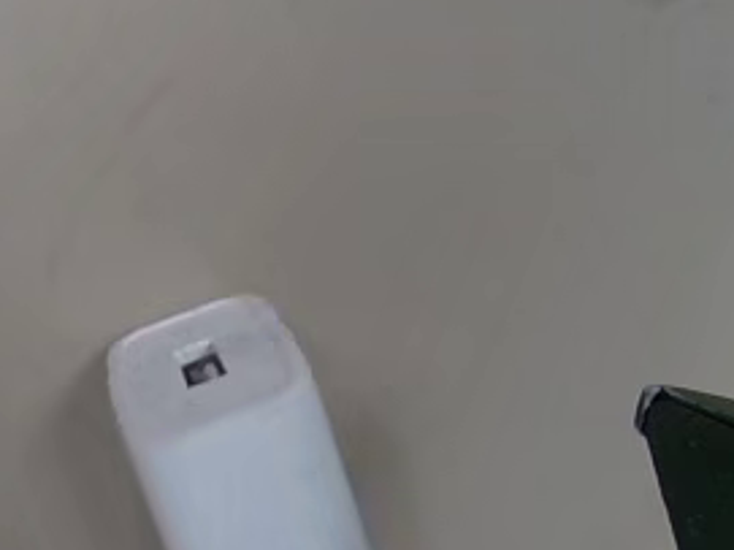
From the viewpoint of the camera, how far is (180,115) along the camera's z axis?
12.9 cm

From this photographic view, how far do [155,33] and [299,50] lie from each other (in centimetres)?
1.7

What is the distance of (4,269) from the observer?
0.128 m

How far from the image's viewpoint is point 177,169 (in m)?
0.131

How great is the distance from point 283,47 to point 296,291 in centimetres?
3.1

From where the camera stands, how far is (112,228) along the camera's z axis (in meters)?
0.130

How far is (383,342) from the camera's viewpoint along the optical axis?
0.144 metres

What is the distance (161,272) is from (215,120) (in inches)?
0.79

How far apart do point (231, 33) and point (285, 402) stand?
1.77 inches

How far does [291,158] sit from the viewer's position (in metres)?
0.134

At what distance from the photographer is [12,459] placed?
134mm

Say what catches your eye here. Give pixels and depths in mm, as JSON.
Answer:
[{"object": "white charger", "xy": [258, 518], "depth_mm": 115}]

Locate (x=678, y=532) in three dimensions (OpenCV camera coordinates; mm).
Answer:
(28, 24, 103)

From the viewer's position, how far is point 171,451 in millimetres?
111

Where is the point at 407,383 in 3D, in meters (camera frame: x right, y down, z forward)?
(0.005, 0.015, 0.146)
